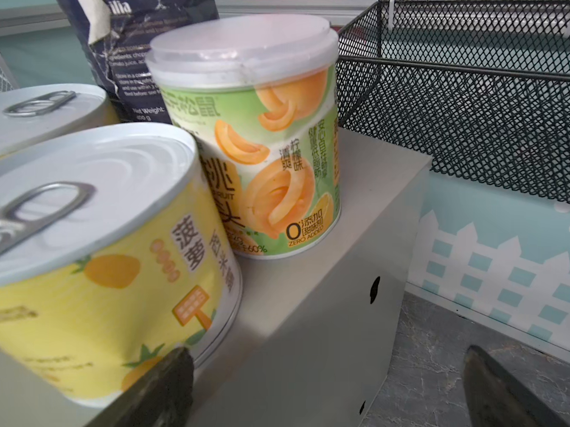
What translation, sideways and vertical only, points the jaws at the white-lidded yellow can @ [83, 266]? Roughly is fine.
Before approaching the white-lidded yellow can @ [83, 266], the arm must first move 57 mm left and 45 mm up.
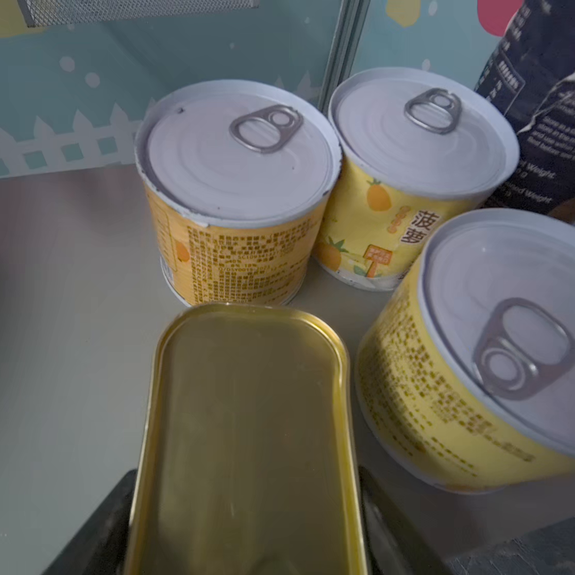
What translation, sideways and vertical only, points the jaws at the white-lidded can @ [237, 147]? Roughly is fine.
Before approaching the white-lidded can @ [237, 147], the arm must first move 2 mm left and 76 mm up.
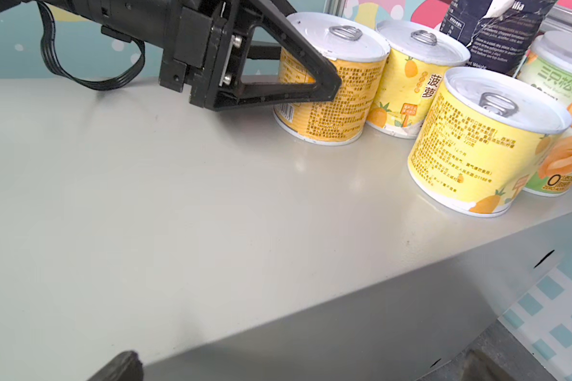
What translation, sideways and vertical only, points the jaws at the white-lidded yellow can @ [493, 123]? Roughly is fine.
Before approaching the white-lidded yellow can @ [493, 123], the arm must first move 107 mm right and 38 mm up.
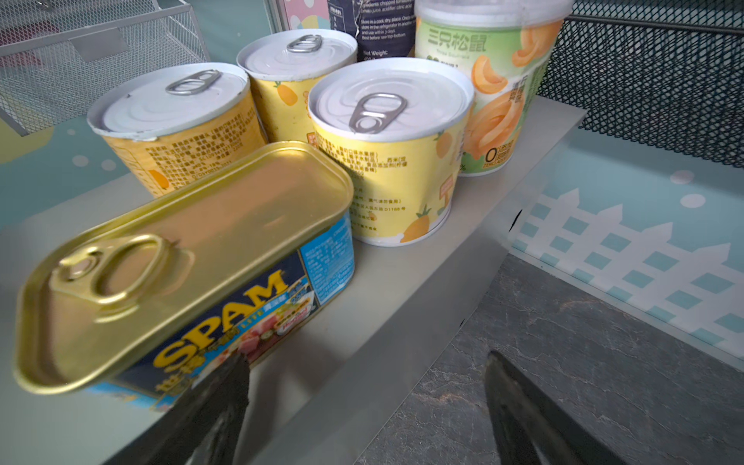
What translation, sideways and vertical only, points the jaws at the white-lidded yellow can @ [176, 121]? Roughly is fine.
Before approaching the white-lidded yellow can @ [176, 121], the arm must first move 84 mm left and 72 mm up.
